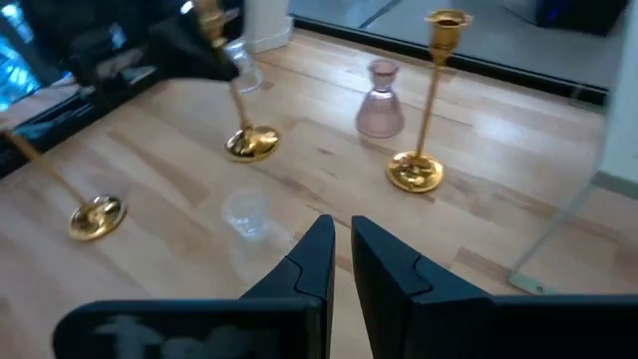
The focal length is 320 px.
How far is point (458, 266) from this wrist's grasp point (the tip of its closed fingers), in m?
0.26

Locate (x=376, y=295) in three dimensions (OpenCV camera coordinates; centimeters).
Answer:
(1.5, 2.9, 8.0)

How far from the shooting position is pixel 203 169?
437 millimetres

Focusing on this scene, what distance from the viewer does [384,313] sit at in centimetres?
7.5

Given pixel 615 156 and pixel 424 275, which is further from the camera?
pixel 615 156

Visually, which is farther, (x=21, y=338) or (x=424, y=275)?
(x=21, y=338)

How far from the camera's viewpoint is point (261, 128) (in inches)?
18.80

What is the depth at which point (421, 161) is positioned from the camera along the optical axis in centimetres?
39.6

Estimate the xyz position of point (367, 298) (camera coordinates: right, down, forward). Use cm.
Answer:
(1.4, 3.3, 8.8)

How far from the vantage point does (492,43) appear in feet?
7.12

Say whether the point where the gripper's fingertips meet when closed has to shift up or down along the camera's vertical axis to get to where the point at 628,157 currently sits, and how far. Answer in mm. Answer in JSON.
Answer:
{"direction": "up", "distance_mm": 31}

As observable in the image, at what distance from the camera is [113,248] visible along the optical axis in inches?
14.38

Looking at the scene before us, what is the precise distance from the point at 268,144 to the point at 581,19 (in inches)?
104.00

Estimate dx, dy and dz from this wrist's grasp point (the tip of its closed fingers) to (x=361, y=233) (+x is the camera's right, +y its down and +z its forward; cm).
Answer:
(0.2, -0.3, -1.8)

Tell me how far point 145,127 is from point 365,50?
0.40 m

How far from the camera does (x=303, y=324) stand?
0.110ft

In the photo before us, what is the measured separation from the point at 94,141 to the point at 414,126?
1.574 ft

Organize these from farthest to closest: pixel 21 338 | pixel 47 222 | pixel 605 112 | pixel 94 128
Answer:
pixel 94 128 > pixel 605 112 > pixel 47 222 > pixel 21 338

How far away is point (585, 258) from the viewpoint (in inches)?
12.44

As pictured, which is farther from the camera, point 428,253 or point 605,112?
point 605,112

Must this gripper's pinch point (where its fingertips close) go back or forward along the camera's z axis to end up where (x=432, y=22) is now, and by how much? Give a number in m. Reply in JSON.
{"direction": "forward", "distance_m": 0.152}

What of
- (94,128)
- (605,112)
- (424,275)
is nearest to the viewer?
(424,275)

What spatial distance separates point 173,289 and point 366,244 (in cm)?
30.6

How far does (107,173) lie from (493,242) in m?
0.49

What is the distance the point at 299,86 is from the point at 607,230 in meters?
0.44

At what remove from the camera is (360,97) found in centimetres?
51.2

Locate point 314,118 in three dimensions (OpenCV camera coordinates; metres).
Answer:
(-0.004, -0.089, 0.488)
